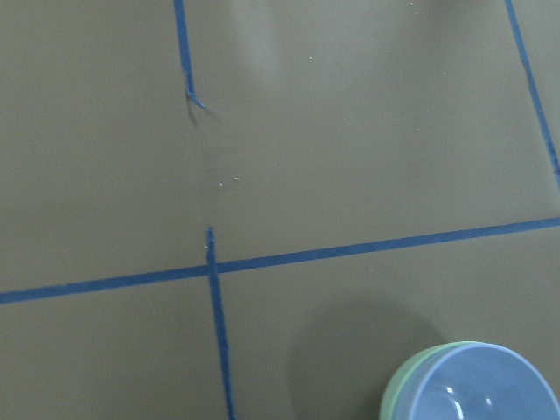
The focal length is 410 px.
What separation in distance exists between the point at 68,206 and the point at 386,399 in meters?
0.330

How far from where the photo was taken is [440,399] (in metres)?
0.381

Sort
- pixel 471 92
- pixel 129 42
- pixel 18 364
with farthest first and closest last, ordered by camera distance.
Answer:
pixel 471 92
pixel 129 42
pixel 18 364

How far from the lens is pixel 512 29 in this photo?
19.13 inches

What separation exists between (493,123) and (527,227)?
12.0cm

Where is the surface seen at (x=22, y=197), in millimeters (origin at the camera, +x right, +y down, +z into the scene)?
(-237, -13, 373)

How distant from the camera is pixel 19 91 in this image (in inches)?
15.36

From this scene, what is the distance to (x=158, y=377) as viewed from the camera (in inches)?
14.15

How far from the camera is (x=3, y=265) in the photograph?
36.0 cm

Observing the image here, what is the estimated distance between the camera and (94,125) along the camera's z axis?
0.394 meters

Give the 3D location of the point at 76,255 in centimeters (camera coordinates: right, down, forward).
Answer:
(-18.5, 3.9, 37.0)

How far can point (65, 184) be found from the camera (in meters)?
0.380

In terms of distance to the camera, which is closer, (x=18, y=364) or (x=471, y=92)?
(x=18, y=364)

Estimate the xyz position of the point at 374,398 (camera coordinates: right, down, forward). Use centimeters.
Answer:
(8.9, 17.6, 38.1)

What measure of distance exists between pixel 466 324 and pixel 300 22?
0.363m

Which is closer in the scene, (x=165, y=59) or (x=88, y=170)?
(x=88, y=170)

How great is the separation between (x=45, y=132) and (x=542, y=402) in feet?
1.675

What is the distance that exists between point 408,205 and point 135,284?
0.921 feet

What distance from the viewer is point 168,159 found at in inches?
15.63

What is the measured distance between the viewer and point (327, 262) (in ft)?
1.312

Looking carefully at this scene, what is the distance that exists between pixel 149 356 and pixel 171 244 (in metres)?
0.101

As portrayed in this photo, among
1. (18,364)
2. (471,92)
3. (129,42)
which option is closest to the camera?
(18,364)
